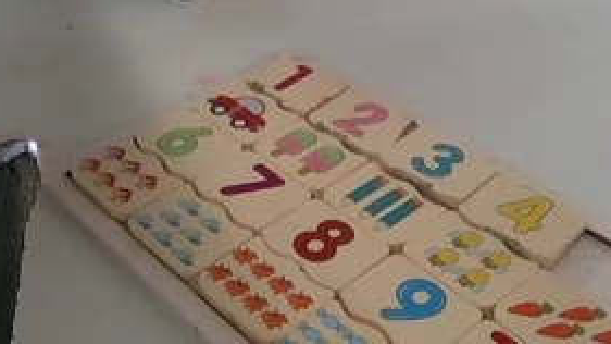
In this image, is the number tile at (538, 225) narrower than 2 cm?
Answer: No
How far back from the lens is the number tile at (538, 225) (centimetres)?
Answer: 27.6
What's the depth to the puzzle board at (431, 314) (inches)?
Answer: 9.8
